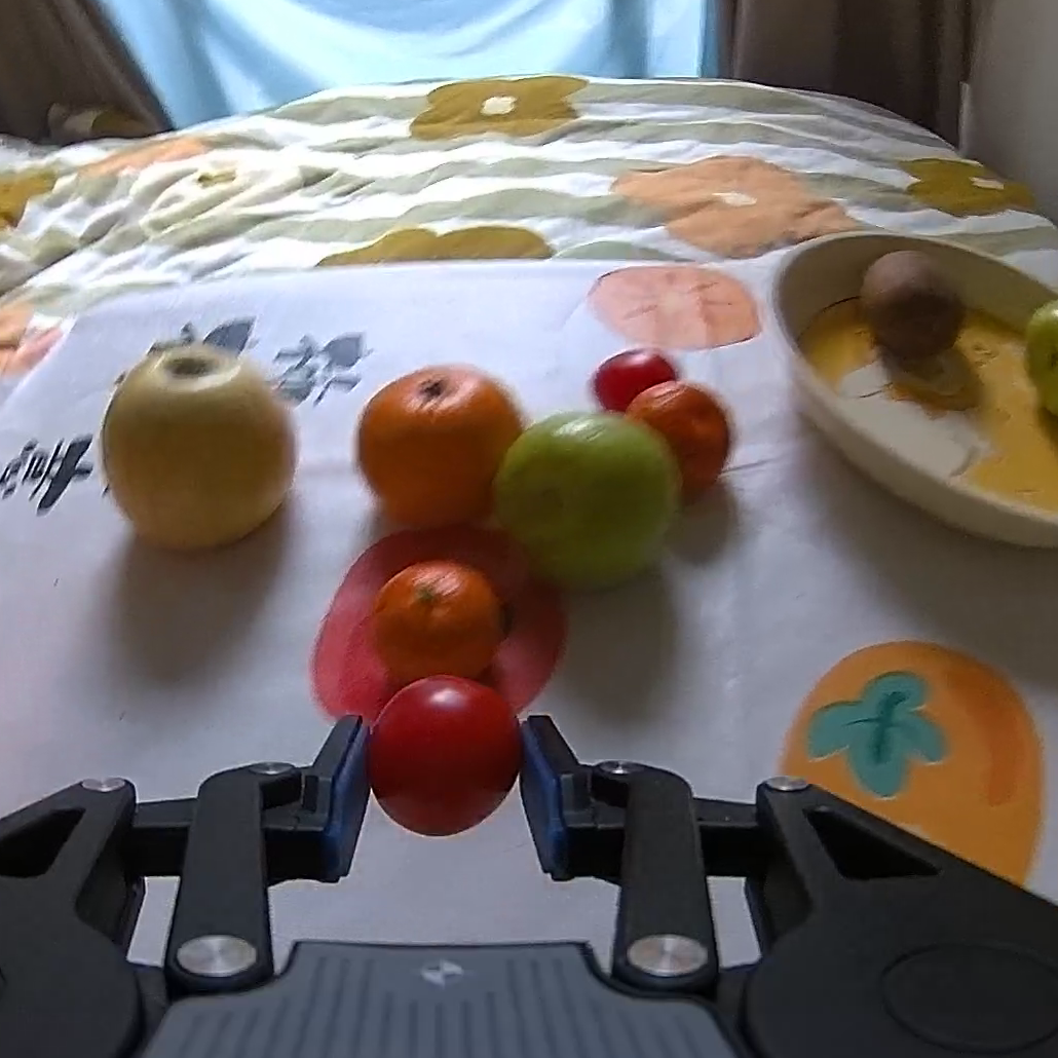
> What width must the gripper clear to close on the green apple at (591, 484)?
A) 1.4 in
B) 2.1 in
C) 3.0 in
B)
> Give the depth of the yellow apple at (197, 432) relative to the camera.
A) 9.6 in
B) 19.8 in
A)
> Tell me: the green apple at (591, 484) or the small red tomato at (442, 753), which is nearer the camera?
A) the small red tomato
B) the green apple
A)
